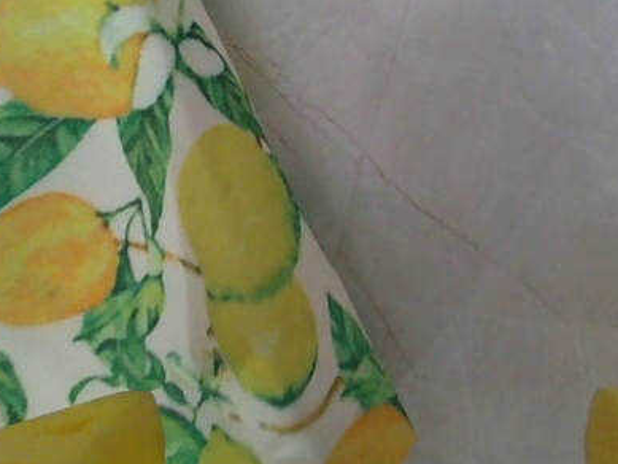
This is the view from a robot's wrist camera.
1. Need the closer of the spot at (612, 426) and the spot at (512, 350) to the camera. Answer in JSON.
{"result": "spot at (612, 426)"}
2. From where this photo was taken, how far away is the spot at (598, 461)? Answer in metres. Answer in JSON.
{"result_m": 0.090}
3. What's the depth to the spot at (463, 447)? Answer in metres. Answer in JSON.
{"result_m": 0.115}
